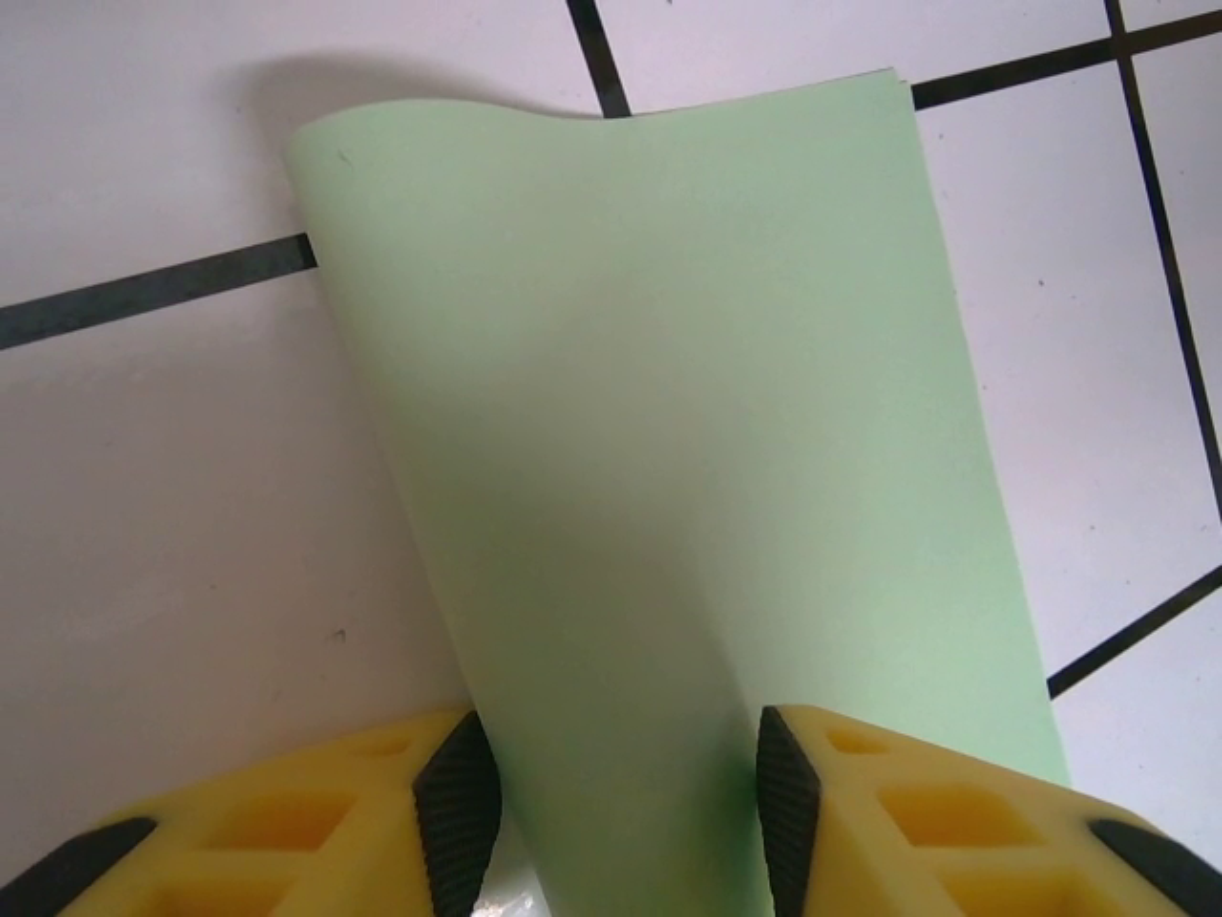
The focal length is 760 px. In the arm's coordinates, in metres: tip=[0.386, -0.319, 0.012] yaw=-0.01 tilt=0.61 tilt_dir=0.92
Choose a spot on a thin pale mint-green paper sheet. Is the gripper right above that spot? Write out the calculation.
Thin pale mint-green paper sheet: at (659, 352)
Going straight down, the gripper lands at: (617, 737)
Offset right in the image ≈ 0.008 m
Offset up in the image ≈ 0.048 m
Image right, in the arm's axes = (cos(yaw), sin(yaw)) = (cos(-0.01), sin(-0.01)) = (1.000, -0.010)
Image up, in the arm's axes = (-sin(yaw), cos(yaw)) = (0.010, 1.000)
Move = offset right * image right + offset up * image up = 0.008 * (1.000, -0.010) + 0.048 * (0.010, 1.000) = (0.008, 0.048) m
Target = tip + move = (0.386, -0.319) + (0.008, 0.048) = (0.394, -0.271) m
Distance to move = sqrt(0.008^2 + 0.048^2) = 0.049 m
Lined up (within 0.02 m)? 0.049 >= 0.02, so no
